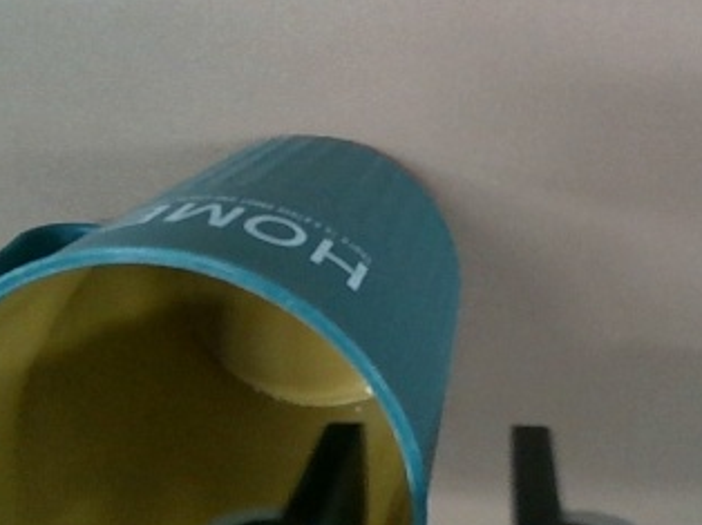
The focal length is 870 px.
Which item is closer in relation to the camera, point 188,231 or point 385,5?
point 188,231

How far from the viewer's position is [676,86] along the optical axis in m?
0.197

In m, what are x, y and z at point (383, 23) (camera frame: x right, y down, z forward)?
(0.008, -0.058, 0.207)

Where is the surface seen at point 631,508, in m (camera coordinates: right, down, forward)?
(0.078, 0.068, 0.239)

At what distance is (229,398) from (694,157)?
133 mm

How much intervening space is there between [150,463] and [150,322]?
3.6cm

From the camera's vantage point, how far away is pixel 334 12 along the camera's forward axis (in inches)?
8.22

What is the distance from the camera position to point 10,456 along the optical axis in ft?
0.566

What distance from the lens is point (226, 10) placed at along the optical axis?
0.703 feet

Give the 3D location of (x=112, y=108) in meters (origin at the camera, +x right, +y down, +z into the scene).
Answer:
(-0.060, -0.040, 0.229)

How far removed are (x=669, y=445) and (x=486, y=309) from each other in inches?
2.48

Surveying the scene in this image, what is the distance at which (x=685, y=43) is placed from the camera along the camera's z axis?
0.634ft

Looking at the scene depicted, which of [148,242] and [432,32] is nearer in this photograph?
[148,242]

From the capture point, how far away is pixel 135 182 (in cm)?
23.5

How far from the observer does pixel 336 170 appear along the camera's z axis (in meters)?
0.192

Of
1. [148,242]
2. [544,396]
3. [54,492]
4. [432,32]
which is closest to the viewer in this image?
[148,242]

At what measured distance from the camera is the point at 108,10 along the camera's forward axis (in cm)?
22.1

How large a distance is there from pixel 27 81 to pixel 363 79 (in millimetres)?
86

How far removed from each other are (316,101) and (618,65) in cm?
7.5

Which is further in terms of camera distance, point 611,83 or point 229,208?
point 611,83

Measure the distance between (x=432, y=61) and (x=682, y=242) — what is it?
78mm

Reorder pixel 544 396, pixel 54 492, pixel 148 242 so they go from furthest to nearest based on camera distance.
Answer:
pixel 544 396, pixel 54 492, pixel 148 242

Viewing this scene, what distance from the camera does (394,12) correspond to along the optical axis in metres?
0.206
